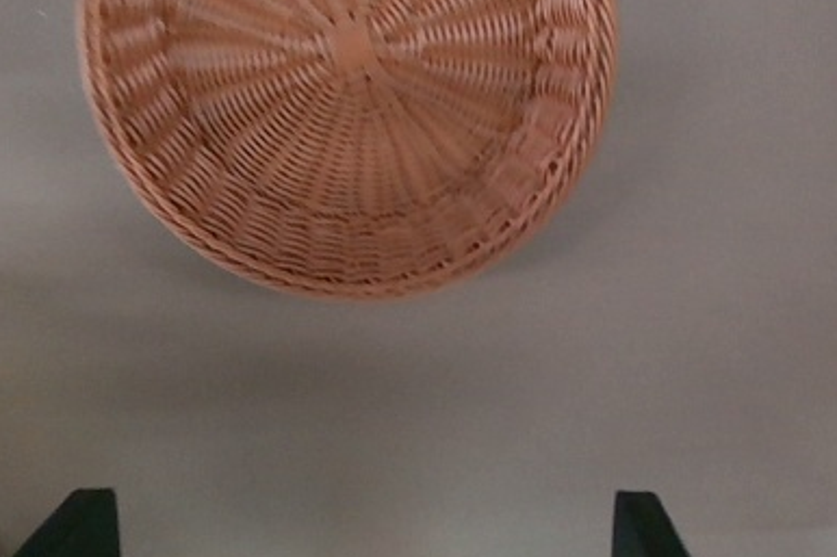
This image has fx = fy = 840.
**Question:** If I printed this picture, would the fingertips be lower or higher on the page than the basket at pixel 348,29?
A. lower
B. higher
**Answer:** A

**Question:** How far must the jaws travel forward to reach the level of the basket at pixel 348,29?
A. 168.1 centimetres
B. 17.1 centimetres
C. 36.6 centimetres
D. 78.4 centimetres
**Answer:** C

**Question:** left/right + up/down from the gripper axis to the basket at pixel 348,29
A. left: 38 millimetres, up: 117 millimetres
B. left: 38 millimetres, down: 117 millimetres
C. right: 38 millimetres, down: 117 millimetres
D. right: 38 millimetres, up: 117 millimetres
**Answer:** A

